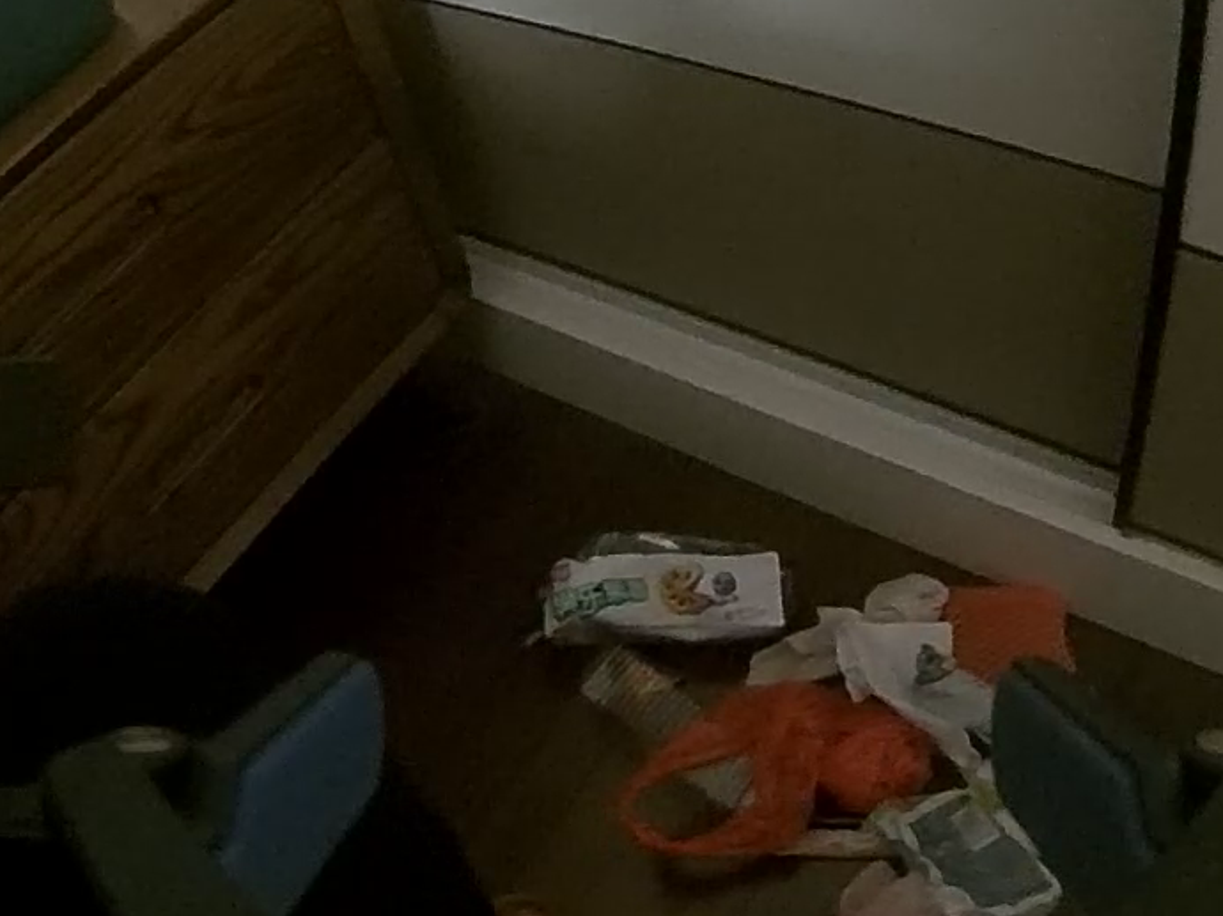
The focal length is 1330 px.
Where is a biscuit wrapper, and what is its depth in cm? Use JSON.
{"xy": [665, 590], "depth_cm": 87.0}
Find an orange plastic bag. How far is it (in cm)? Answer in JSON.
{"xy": [794, 759], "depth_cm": 78.4}
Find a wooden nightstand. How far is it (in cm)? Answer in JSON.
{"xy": [190, 229], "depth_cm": 75.3}
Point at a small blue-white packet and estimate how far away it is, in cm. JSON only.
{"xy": [981, 860], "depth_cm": 72.7}
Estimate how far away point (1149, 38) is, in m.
0.56
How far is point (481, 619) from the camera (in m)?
0.93
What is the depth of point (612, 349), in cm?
96.1
